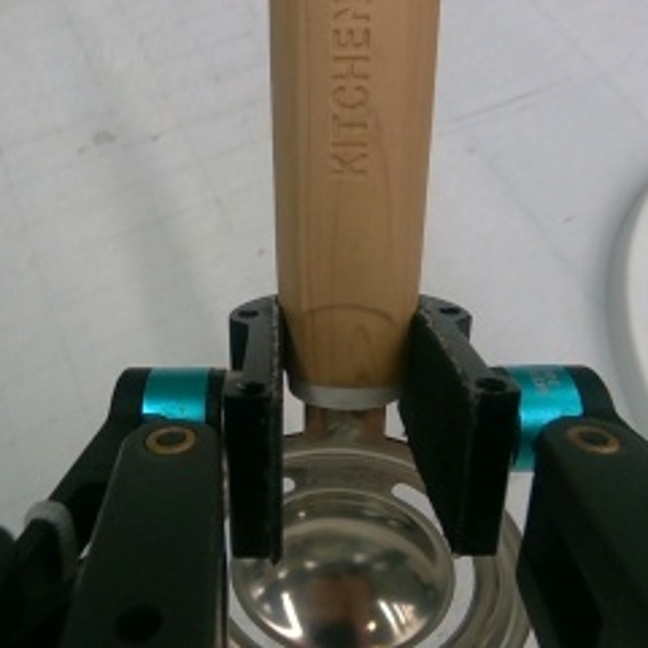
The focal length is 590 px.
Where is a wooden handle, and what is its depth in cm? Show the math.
Position in the image: (352, 47)
Edge pixels: (276, 205), (422, 205)
Size in pixels = 422 - 276 = 146 px
Actual size: about 2.3 cm
Distance = focal length * actual size / size in pixels = 590 * 2.3 / 146 = 9.3 cm
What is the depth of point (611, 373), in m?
0.195
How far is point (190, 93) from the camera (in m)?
0.251
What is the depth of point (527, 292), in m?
0.208
